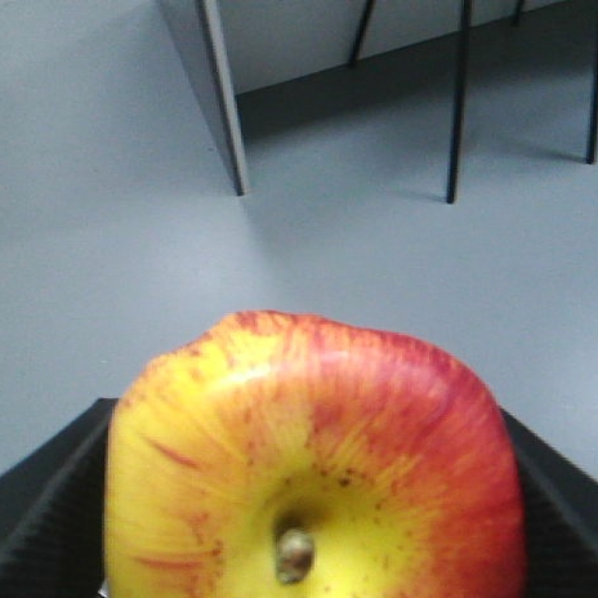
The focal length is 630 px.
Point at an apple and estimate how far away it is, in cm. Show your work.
Position in the image: (317, 478)
Edges: (107, 464), (516, 464)
Span in pixels = 516 - 107 = 409 px
Actual span ≈ 5.7 cm
Distance = focal length × actual span / span in pixels = 630 × 5.7 / 409 = 8.8 cm
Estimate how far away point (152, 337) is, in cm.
131.3
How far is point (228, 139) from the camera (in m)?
1.365
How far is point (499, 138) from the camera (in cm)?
157.3
